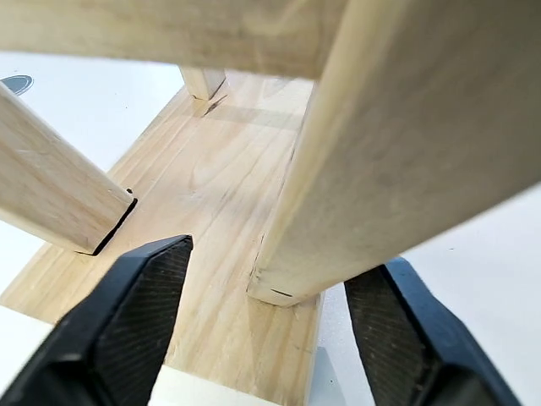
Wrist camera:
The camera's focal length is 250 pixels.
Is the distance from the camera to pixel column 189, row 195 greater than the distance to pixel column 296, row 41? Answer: Yes.
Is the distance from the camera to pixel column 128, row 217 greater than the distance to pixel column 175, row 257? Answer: Yes.
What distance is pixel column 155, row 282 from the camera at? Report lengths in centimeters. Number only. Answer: 7.1
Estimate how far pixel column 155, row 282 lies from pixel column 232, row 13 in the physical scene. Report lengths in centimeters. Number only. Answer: 7.2
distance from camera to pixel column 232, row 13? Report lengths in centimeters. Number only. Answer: 6.3
